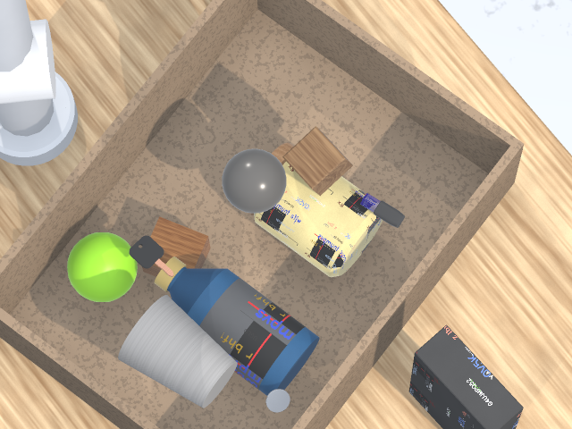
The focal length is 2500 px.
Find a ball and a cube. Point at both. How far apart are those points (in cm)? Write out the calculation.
Ball: pixel (254, 180), depth ≈ 217.0 cm
Cube: pixel (317, 161), depth ≈ 218.1 cm
Gap in the image plane ≈ 5.8 cm
Depth gap = 218.1 - 217.0 = 1.1 cm
Straight-line distance = √(gap in the image plane² + depth gap²) = √(5.8² + 1.1²) = 5.9 cm
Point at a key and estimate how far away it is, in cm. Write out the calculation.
Pixel: (149, 254)
Opposite edges: (145, 268), (163, 249)
Size in pixels = √((163 - 145)² + (268 - 249)²) = 26 px
Real size ≈ 2.4 cm
Distance = focal length × real size / size in pixels = 2500 × 2.4 / 26 = 230.8 cm
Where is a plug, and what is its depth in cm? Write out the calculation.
Pixel: (382, 210)
Opposite edges: (363, 198), (401, 222)
Size in pixels = √((401 - 363)² + (222 - 198)²) = 45 px
Real size ≈ 4.1 cm
Distance = focal length × real size / size in pixels = 2500 × 4.1 / 45 = 227.8 cm
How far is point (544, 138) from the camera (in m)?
2.313
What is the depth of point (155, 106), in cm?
225.4
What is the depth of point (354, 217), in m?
2.211
